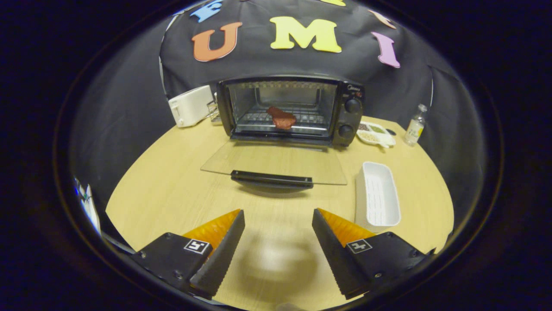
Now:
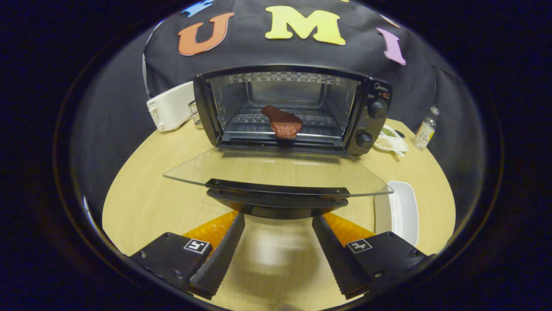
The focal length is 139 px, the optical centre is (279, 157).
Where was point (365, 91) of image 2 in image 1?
[341, 92]
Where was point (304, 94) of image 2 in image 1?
[302, 98]
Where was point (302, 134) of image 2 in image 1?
[295, 127]
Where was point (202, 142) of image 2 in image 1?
[216, 136]
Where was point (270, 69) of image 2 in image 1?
[272, 78]
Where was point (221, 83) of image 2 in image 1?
[236, 88]
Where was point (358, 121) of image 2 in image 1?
[338, 116]
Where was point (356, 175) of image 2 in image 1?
[341, 162]
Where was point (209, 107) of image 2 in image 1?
[227, 106]
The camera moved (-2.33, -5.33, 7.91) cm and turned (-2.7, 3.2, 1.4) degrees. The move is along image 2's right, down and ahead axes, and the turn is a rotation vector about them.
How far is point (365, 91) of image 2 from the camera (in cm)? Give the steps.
In image 1: (341, 92)
Lens distortion: too large to triangulate
Estimated depth ≈ 16.8 cm
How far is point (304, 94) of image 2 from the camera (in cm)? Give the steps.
In image 1: (302, 98)
Lens distortion: too large to triangulate
Estimated depth ≈ 39.8 cm
